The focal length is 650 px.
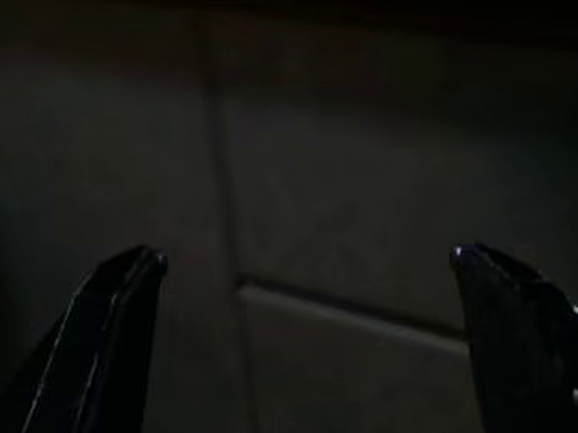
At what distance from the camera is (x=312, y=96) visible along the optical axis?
269 mm

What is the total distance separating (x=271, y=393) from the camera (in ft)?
1.53

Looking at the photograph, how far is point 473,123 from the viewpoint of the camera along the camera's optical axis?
25.1 centimetres

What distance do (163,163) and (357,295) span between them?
0.13 meters

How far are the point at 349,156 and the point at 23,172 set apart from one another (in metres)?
0.21

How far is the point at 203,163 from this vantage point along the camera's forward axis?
12.62 inches

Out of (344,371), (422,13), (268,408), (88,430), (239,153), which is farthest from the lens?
(268,408)

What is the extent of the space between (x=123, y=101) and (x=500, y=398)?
0.830 ft

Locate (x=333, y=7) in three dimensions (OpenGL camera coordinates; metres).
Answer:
(0.016, 0.076, -0.234)

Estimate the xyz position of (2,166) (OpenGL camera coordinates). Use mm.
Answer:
(-172, 30, -380)

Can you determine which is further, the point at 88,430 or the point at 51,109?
the point at 51,109

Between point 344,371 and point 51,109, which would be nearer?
point 51,109

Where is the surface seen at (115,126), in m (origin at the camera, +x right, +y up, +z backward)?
(-0.088, 0.045, -0.323)

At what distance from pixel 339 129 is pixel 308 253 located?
0.290 feet

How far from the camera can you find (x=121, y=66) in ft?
0.96

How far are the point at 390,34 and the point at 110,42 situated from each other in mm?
127

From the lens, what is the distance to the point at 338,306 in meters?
0.37

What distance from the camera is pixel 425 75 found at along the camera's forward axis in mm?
244

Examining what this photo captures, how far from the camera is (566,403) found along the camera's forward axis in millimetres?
77

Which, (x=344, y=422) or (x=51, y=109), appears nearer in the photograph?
(x=51, y=109)

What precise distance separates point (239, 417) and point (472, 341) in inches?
16.99

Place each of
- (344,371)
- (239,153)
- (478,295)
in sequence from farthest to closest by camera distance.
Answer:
(344,371) → (239,153) → (478,295)

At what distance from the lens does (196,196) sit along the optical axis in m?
0.34
